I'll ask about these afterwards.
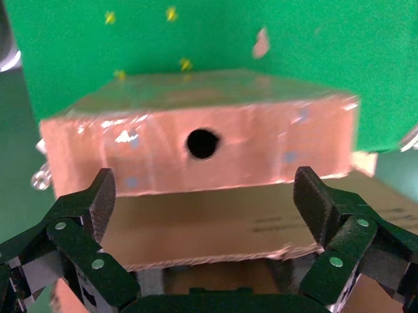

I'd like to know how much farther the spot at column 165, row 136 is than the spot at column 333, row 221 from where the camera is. 0.044 meters, approximately.
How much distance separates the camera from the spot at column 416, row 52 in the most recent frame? Estimated at 0.378 meters.
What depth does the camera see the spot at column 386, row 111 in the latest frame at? Depth: 0.405 meters.
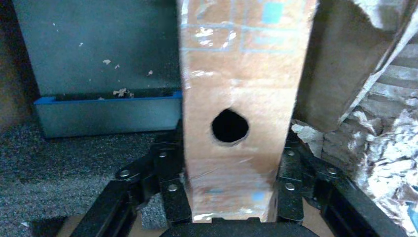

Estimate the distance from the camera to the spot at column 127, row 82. Roughly 0.236 meters from the viewpoint.
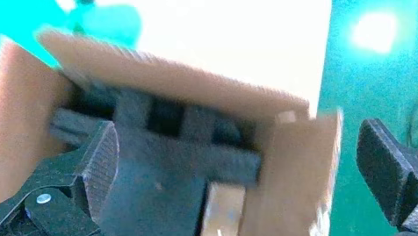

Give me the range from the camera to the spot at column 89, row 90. The camera is 0.444 meters from the spot at column 89, row 90.
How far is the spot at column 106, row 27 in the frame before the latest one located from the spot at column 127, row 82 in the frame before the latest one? It's about 0.057 meters.
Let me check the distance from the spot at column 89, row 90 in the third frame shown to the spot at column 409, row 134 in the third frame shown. approx 0.423 meters
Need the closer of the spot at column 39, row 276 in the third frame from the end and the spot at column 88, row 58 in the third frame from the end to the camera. The spot at column 39, row 276 in the third frame from the end, by the look of it.
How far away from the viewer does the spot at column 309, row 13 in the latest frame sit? 0.492 meters.
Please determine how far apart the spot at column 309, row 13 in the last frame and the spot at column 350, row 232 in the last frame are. I'd say 0.295 meters.
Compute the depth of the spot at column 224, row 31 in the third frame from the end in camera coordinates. 0.346 meters, roughly.
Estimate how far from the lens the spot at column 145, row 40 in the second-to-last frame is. Around 0.224 meters.
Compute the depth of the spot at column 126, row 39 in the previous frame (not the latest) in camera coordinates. The spot at column 126, row 39 in the previous frame (not the latest) sits about 0.220 meters away.
